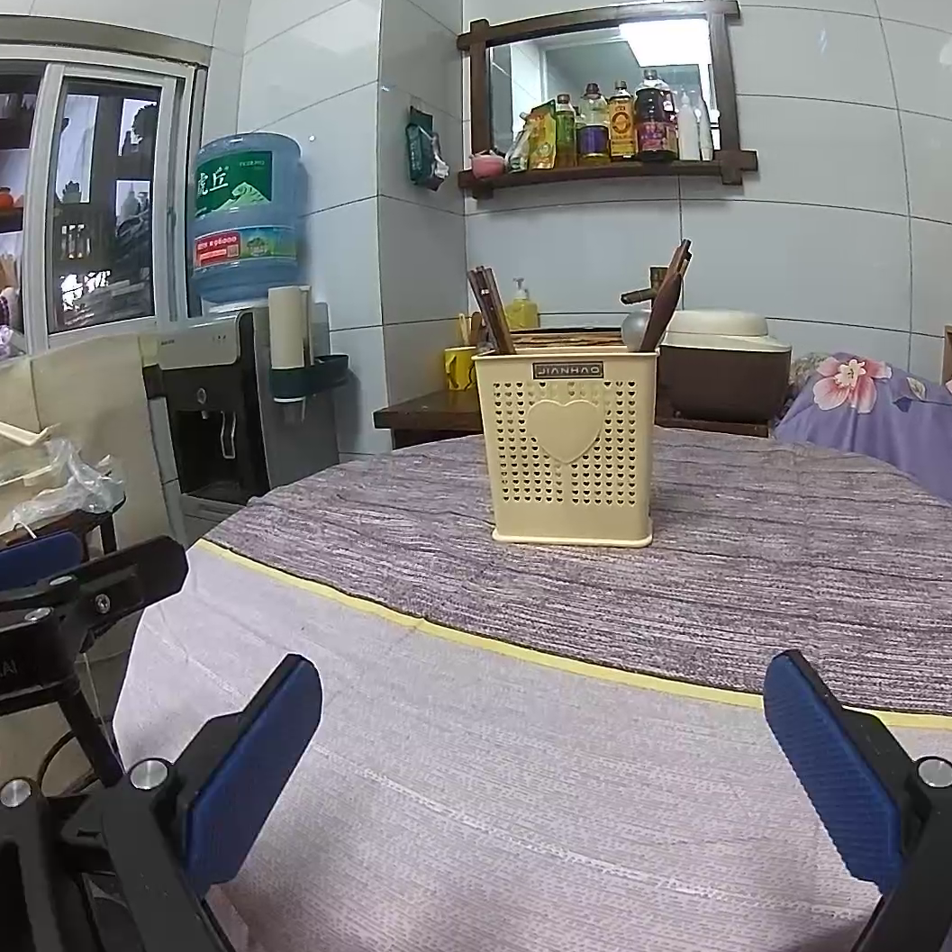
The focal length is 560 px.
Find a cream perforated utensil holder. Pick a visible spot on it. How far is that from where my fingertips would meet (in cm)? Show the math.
Where the fingertips would meet: at (547, 651), depth ≈ 12.9 cm
Cream perforated utensil holder: at (567, 420), depth ≈ 41.8 cm
Forward = object depth - fingertip depth = 41.8 - 12.9 = 28.9 cm
Right of the fingertips ≈ 1.8 cm
Down from the fingertips ≈ -9.6 cm
Straight-line distance = √(forward² + right² + down²) = √(28.9² + 1.8² + (-9.6)²) = 30.5 cm
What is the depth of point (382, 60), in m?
0.938
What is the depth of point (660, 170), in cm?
114.4
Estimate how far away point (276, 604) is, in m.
0.369
